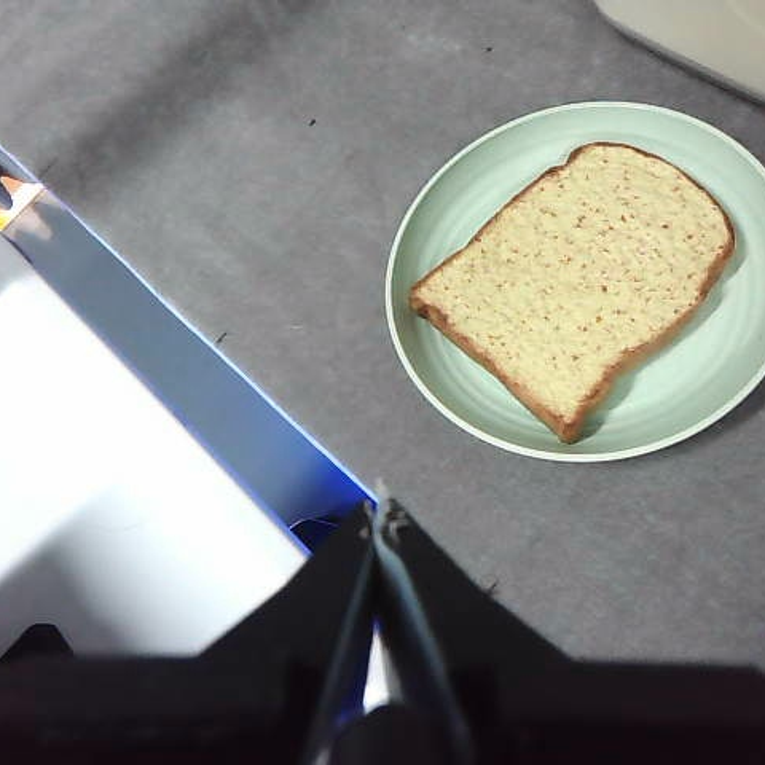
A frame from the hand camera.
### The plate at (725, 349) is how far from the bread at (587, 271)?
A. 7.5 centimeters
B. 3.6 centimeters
A

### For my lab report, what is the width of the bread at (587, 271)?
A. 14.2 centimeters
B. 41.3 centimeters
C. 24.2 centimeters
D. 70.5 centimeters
A

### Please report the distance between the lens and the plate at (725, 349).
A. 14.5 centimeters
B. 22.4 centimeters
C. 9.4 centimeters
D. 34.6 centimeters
D

